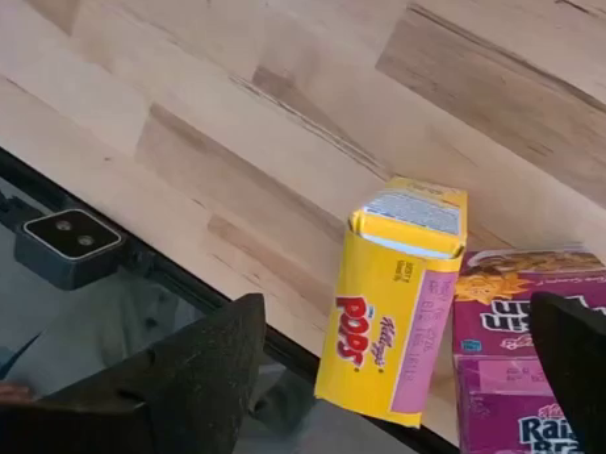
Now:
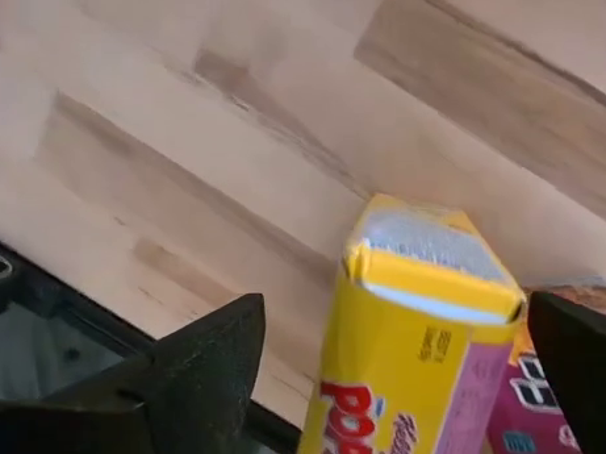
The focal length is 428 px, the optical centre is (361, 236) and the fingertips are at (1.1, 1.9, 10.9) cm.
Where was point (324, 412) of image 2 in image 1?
[338, 317]
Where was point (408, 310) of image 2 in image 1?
[386, 250]
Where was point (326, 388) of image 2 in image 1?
[339, 302]
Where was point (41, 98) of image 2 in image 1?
[140, 108]
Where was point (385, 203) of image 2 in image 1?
[398, 183]
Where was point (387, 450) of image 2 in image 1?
[377, 341]
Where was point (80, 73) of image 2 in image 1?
[169, 88]
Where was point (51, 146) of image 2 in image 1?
[148, 144]
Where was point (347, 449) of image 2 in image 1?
[352, 341]
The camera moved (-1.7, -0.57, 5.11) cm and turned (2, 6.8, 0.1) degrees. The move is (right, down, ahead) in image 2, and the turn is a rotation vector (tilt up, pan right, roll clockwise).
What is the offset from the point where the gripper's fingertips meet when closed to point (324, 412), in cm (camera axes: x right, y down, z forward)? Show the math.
In image 1: (338, 317)
Lens distortion: small
With the camera's turn undone = (338, 317) rotated by (-2, -6.8, -0.1) degrees = (286, 334)
Shift in y = 334 - 412 = -78 px
Pixels from centre = 334 - 236 = 98 px
Depth = (focal length × move down - pixels from centre × move ahead) / shift = (428 × (-0.57) - 98 × 5.11) / (-78) = (-243.96 - 500.78) / (-78) = -744.74 / (-78) = 9.5 cm
Right of the camera = (x - centre x) × depth / focal length = (324 - 361) × 9.5 / 428 = -0.8 cm
Down from the camera = (y - centre y) × depth / focal length = (412 - 236) × 9.5 / 428 = 3.9 cm
Offset = (right, down, depth) - fingertips = (-0.8, 3.9, 9.5) - (1.1, 1.9, 10.9) = (-1.9, 2.0, -1.4) cm
Between the fingers? maybe
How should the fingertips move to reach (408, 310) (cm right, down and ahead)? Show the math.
In image 1: (386, 250)
Lens distortion: small
With the camera's turn undone = (386, 250) rotated by (-2, -6.8, -0.1) degrees = (335, 265)
Shift in x = 335 - 408 = -73 px
Pixels from centre = 335 - 361 = -26 px
Depth = (focal length × move right - pixels from centre × move ahead) / shift = (428 × (-1.7) - (-26) × 5.11) / (-73) = (-727.6 - (-132.86)) / (-73) = -594.74 / (-73) = 8.1 cm
Right of the camera = (x - centre x) × depth / focal length = (408 - 361) × 8.1 / 428 = 0.9 cm
Down from the camera = (y - centre y) × depth / focal length = (310 - 236) × 8.1 / 428 = 1.4 cm
Offset = (right, down, depth) - fingertips = (0.9, 1.4, 8.1) - (1.1, 1.9, 10.9) = (-0.2, -0.5, -2.8) cm
Between the fingers? maybe
